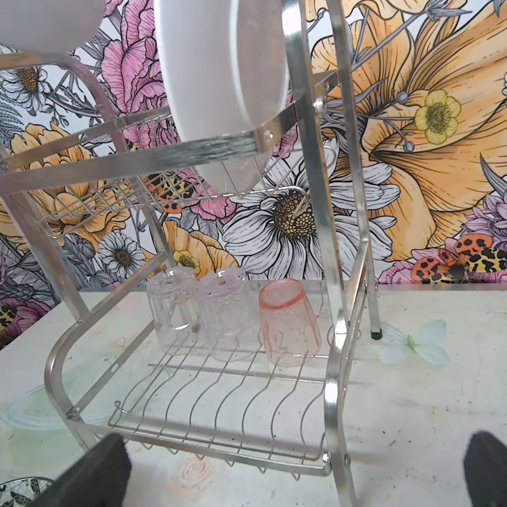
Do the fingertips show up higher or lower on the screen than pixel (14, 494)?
higher
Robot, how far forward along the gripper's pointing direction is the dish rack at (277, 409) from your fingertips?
246 mm
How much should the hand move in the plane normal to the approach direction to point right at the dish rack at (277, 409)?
left by 21 mm, down by 270 mm
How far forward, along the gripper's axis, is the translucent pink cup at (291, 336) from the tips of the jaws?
256 mm
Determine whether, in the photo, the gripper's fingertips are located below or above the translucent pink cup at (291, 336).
below
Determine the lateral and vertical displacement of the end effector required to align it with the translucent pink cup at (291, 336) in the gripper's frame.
left by 3 mm, down by 171 mm
